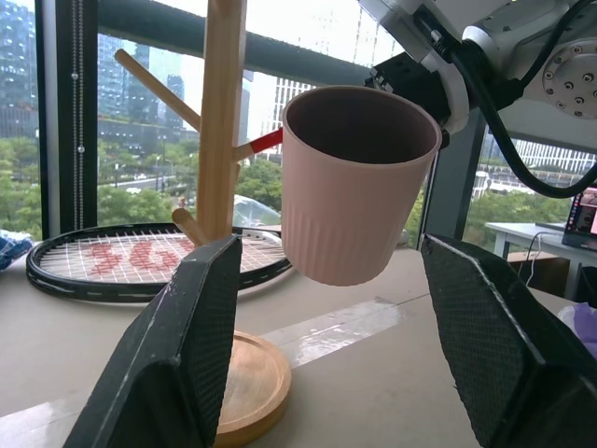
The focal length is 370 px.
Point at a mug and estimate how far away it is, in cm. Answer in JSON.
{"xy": [357, 190], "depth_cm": 15.9}
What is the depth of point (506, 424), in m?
0.06
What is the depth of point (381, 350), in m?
0.35
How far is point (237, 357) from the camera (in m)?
0.29
